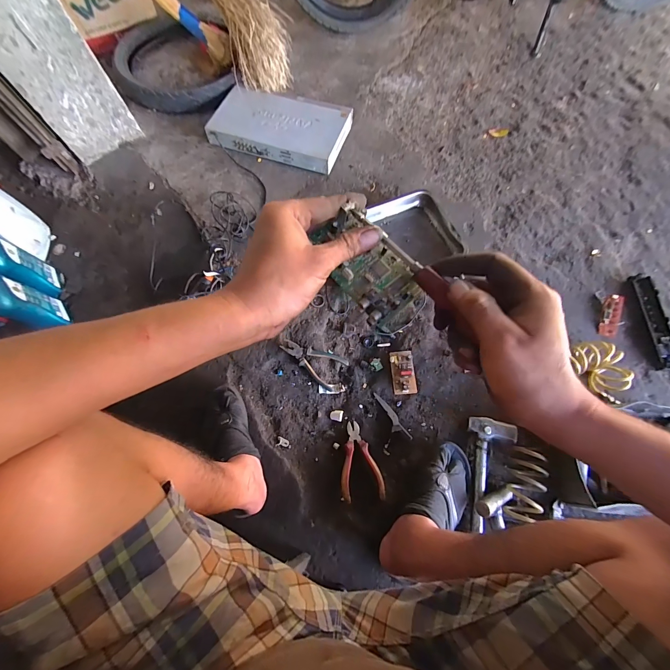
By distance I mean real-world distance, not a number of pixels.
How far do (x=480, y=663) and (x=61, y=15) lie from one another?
1425mm

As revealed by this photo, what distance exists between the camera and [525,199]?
0.983m

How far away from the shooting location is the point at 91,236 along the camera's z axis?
0.950 metres

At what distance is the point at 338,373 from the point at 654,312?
851 millimetres

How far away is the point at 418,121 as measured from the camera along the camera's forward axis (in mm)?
1107

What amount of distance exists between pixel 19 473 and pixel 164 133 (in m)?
1.200

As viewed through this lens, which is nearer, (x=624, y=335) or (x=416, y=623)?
(x=416, y=623)

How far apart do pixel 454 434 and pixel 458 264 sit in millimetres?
589

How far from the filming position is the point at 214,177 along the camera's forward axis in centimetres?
100.3

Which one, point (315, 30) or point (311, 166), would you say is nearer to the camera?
point (311, 166)

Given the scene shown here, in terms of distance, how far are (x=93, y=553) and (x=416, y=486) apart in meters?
0.622

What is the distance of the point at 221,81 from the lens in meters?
1.092

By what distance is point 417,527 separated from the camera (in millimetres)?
546

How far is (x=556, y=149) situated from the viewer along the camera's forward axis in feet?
3.437

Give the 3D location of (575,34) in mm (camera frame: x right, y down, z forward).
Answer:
(938, -1172, 1223)

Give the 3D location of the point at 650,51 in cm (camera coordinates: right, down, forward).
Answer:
(119.2, -107.0, 118.6)

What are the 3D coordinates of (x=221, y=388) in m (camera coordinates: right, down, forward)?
(-0.267, 0.126, 0.743)

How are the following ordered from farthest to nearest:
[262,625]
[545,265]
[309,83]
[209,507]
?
[309,83] > [545,265] > [209,507] > [262,625]

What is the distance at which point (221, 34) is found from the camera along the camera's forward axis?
1045 millimetres

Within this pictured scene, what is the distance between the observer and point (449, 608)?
34.3 cm

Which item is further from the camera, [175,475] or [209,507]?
[209,507]

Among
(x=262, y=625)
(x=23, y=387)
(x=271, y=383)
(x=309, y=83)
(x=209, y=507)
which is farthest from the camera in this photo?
(x=309, y=83)

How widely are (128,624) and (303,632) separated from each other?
200 millimetres
